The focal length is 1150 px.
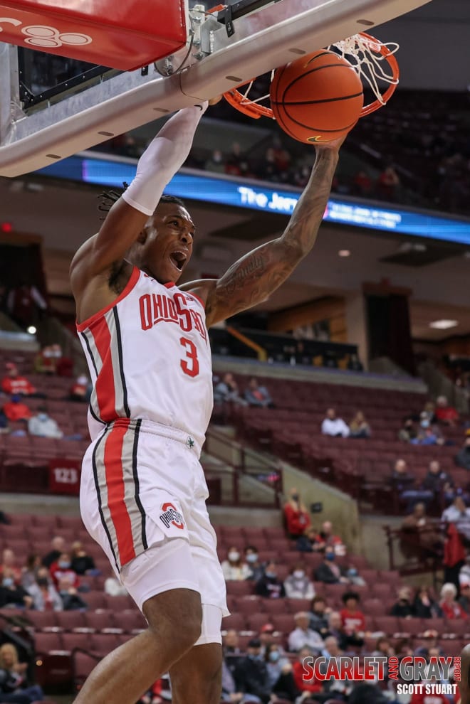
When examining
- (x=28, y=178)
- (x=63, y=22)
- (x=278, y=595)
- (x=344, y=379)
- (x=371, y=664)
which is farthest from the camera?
(x=344, y=379)

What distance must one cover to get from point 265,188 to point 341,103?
50.6 feet

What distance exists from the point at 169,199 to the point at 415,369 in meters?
20.8

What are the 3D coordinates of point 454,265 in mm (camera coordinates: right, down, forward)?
(4606, -1814, 24188)

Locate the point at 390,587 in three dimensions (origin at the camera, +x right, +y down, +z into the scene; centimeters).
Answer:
(195, 296, 1448)

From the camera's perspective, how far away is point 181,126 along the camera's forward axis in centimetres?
375

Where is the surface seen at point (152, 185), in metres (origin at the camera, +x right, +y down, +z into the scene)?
(-0.26, -0.51, 3.55)

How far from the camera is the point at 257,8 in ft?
11.5

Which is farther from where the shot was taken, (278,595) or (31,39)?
(278,595)

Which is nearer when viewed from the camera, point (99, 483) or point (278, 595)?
point (99, 483)

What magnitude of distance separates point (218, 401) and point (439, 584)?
4.61 meters

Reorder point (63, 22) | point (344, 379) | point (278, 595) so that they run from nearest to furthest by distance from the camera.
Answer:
point (63, 22)
point (278, 595)
point (344, 379)

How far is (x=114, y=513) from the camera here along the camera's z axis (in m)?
3.42

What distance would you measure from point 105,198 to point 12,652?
571 centimetres

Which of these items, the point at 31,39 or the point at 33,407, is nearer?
the point at 31,39

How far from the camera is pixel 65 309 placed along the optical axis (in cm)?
2519

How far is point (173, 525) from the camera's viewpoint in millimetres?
3361

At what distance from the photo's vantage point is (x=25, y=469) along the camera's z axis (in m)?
14.0

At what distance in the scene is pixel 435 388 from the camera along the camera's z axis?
24.4 meters

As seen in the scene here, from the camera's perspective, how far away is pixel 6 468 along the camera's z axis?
13969 millimetres

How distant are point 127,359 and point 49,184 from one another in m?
14.7

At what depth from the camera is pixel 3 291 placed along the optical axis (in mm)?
20188

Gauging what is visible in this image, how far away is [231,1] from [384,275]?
2102 centimetres
